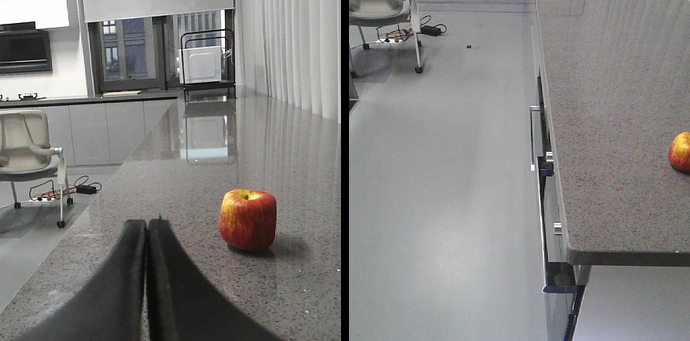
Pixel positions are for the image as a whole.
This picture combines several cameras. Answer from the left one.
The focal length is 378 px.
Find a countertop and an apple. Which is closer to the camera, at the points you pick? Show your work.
Countertop: at (332, 288), depth ≈ 35.5 cm
Apple: at (248, 220), depth ≈ 41.8 cm
Depths: 35.5 < 41.8
Closer: countertop
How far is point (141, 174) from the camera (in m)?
0.829
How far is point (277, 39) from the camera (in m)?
2.136
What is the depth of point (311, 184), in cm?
66.2
